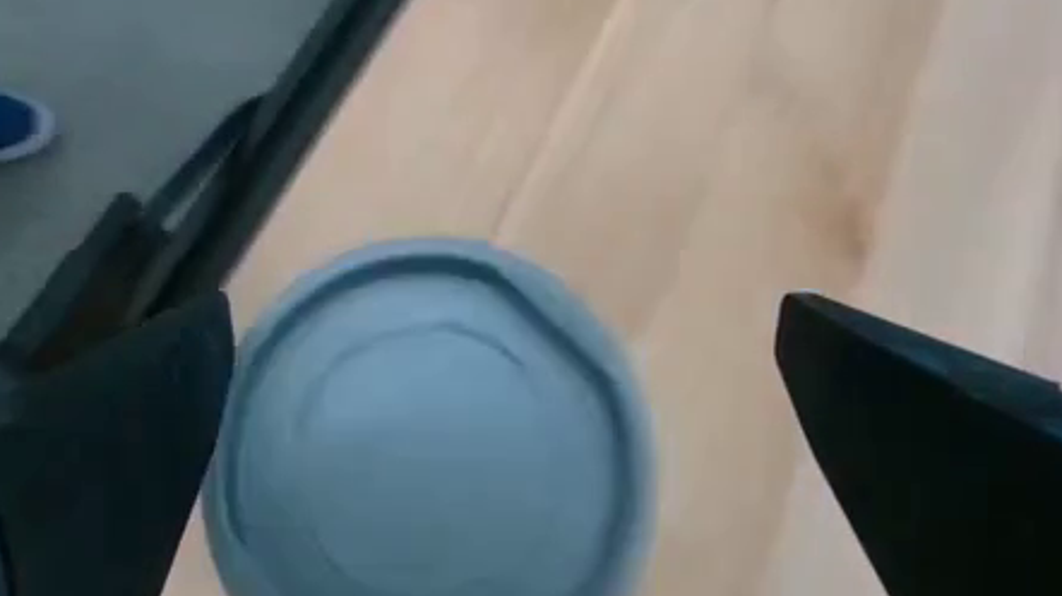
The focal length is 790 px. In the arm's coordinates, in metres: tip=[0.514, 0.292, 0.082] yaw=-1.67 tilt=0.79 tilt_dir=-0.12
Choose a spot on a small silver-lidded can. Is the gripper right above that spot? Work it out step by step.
Small silver-lidded can: pixel (428, 436)
Going straight down, the gripper lands at: (516, 333)
Error right in the picture ~ -0.013 m
Error up in the picture ~ -0.014 m
Picture right, in the arm's axes = (cos(yaw), sin(yaw)) = (cos(-1.67), sin(-1.67)) = (-0.099, -0.995)
Picture up, in the arm's axes = (-sin(yaw), cos(yaw)) = (0.995, -0.099)
Move = error right * picture right + error up * picture up = -0.013 * (-0.099, -0.995) + (-0.014) * (0.995, -0.099) = (-0.013, 0.014) m
Target = tip + move = (0.514, 0.292) + (-0.013, 0.014) = (0.501, 0.306) m
Distance to move = sqrt((-0.013)**2 + 0.014**2) = 0.019 m
Lined up (within 0.02 m)? 0.019 < 0.02, so yes
